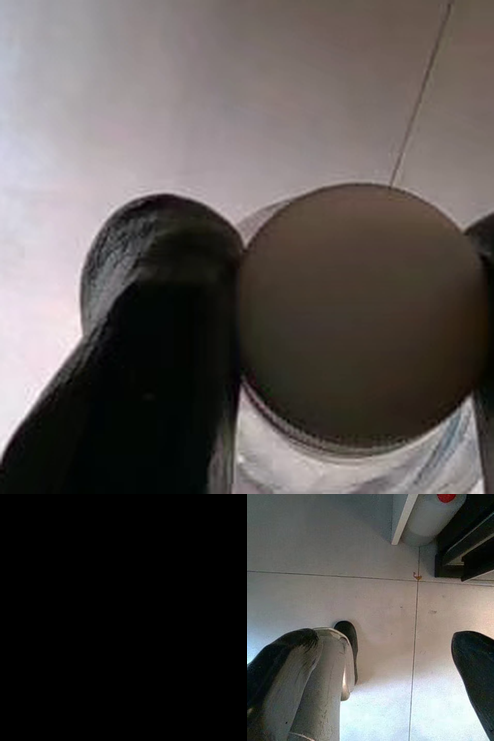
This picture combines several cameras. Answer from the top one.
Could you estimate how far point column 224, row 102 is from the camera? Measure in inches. I'd estimate 27.1 in.
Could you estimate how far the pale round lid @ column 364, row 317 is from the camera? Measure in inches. I'd estimate 3.3 in.
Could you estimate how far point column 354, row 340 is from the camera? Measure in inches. I'd estimate 3.3 in.
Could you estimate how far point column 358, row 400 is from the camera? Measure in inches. I'd estimate 3.3 in.
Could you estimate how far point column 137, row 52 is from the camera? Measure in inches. I'd estimate 27.6 in.
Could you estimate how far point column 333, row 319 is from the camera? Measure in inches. I'd estimate 3.3 in.
